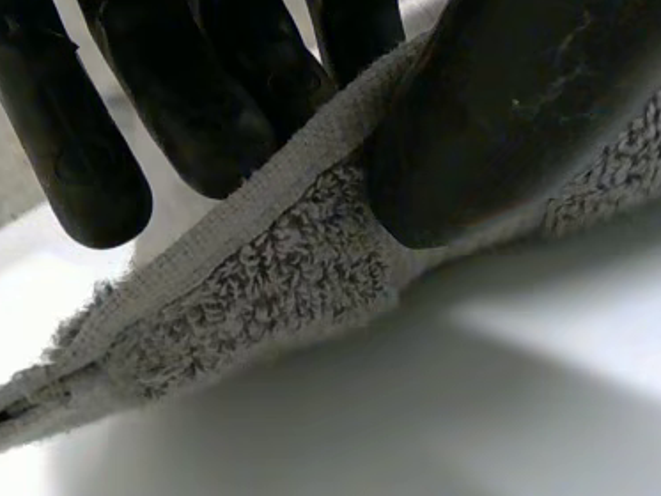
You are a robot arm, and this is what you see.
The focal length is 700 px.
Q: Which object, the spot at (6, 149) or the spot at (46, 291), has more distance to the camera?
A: The spot at (6, 149).
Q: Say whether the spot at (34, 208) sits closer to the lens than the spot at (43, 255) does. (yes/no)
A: No.
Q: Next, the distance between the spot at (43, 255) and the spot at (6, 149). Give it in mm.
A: 153 millimetres.
